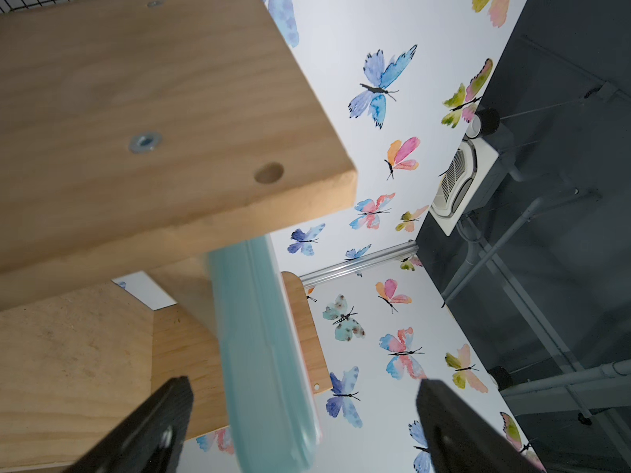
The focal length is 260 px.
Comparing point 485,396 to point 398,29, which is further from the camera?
point 485,396

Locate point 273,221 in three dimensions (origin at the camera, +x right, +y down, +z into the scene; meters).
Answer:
(-0.012, -0.004, 0.075)

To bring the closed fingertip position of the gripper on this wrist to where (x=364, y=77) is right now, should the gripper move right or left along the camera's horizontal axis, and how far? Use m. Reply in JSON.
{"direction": "right", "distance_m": 0.087}

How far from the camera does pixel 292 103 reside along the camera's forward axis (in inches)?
3.79

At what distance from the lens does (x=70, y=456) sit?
0.245 meters

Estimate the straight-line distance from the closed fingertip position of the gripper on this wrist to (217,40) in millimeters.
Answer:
151

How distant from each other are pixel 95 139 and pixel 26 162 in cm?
2.1

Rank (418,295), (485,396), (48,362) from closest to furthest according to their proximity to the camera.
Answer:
(48,362) → (485,396) → (418,295)

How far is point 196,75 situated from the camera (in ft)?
0.358

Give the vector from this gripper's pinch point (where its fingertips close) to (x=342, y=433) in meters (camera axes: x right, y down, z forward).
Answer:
(0.074, 0.440, 0.606)

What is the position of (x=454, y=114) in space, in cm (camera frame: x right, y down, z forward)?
(29.5, -24.5, 58.6)

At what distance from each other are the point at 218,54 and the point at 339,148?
83mm

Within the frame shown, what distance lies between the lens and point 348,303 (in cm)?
89.7

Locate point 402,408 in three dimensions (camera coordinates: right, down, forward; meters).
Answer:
(0.238, 0.444, 0.733)

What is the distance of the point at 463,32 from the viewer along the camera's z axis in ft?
1.490

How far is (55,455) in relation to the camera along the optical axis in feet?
0.758

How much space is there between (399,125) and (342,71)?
0.613ft

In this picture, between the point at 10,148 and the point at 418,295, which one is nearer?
the point at 10,148

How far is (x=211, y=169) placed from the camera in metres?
0.077

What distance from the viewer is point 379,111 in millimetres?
518

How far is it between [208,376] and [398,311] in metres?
0.653

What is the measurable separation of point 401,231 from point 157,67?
87.3 cm

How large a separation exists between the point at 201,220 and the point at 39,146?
0.069 m

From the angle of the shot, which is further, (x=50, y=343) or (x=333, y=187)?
(x=50, y=343)

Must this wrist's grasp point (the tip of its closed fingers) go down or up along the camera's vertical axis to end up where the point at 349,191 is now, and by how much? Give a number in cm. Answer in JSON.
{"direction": "up", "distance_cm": 6.4}

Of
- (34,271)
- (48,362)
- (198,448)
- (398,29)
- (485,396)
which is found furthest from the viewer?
(485,396)

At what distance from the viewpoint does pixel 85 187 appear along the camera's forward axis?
0.074 meters
